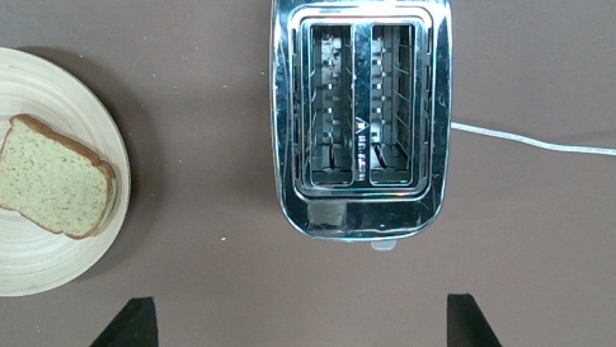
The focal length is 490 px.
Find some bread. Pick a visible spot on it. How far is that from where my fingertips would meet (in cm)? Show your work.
Where the fingertips would meet: pixel (302, 304), depth ≈ 16.4 cm
Bread: pixel (50, 179), depth ≈ 57.1 cm
Forward = object depth - fingertip depth = 57.1 - 16.4 = 40.7 cm
Right of the fingertips ≈ -32.2 cm
Down from the fingertips ≈ 0.4 cm
Total distance = sqrt(forward^2 + right^2 + down^2) = sqrt(40.7^2 + (-32.2)^2 + 0.4^2) = 51.9 cm
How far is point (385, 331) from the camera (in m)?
0.657
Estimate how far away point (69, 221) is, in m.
0.582
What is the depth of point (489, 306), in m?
0.652
